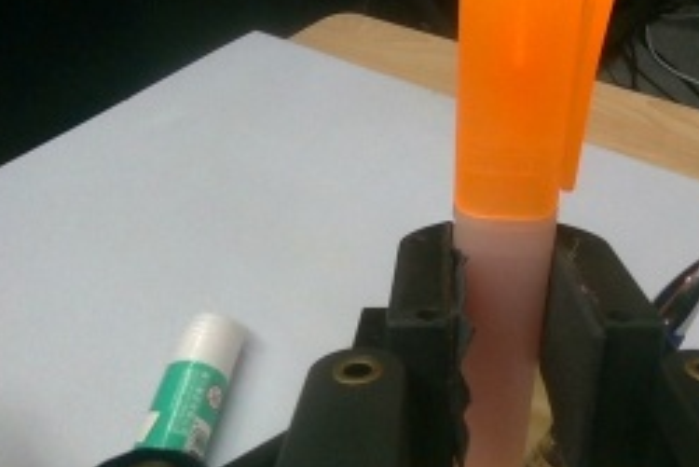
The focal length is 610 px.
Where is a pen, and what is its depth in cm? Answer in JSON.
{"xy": [680, 292], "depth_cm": 11.2}
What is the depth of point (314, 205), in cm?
34.6
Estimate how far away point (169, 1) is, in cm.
106.5
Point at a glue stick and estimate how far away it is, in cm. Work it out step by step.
Pixel: (191, 384)
Endpoints: (164, 375), (224, 399)
Apparent size = √((224 − 164)² + (399 − 375)²) = 65 px
True size ≈ 2.5 cm
Depth = focal length × true size / apparent size = 610 × 2.5 / 65 = 23.5 cm
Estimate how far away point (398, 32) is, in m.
0.538
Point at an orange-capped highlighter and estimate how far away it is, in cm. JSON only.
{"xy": [518, 121], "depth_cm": 8.0}
